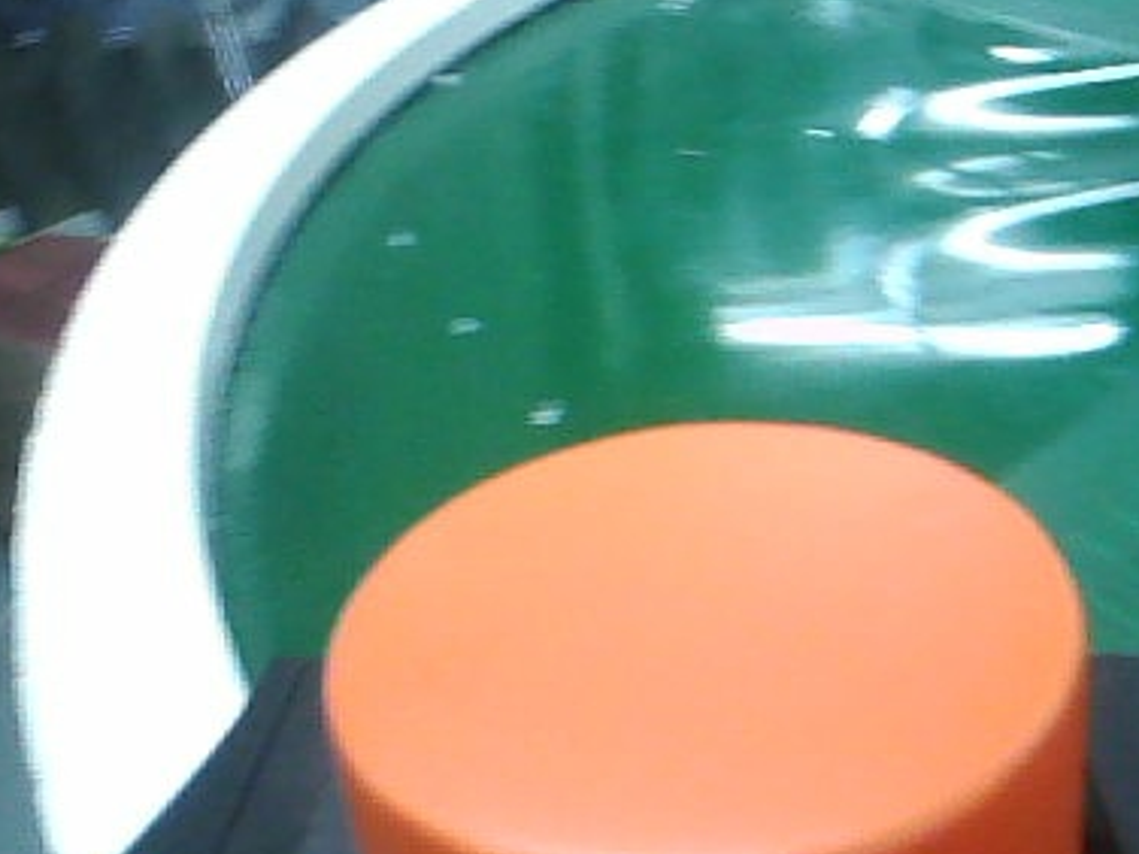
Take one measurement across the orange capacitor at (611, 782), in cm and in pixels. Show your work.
Physical size ~ 4.3 cm
Edge pixels: (346, 782), (1079, 782)
Size in pixels = 1079 - 346 = 733 px
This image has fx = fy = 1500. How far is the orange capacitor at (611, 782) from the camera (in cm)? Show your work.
Distance from the camera = focal length * physical size / size in pixels = 1500 * 4.3 / 733 = 8.8 cm
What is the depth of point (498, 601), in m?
0.096
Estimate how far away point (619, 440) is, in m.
0.113
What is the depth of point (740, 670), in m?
0.089
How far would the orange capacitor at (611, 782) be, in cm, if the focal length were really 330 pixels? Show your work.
Distance from the camera = focal length * physical size / size in pixels = 330 * 4.3 / 733 = 1.9 cm
